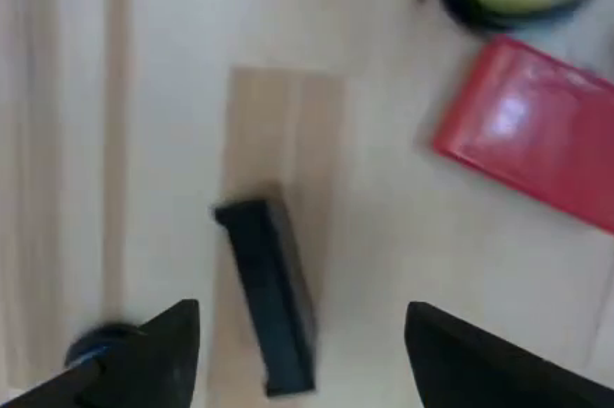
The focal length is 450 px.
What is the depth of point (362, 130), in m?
0.144
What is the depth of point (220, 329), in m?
0.170
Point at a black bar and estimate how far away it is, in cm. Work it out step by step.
Location: (270, 315)
Opposite edges: (247, 199), (303, 393)
Size in pixels = √((303 - 247)² + (393 - 199)²) = 202 px
Physical size ≈ 5.9 cm
Distance = focal length × physical size / size in pixels = 450 × 5.9 / 202 = 13.1 cm
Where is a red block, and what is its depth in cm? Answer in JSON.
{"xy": [569, 136], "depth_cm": 12.2}
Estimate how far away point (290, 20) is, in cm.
13.9
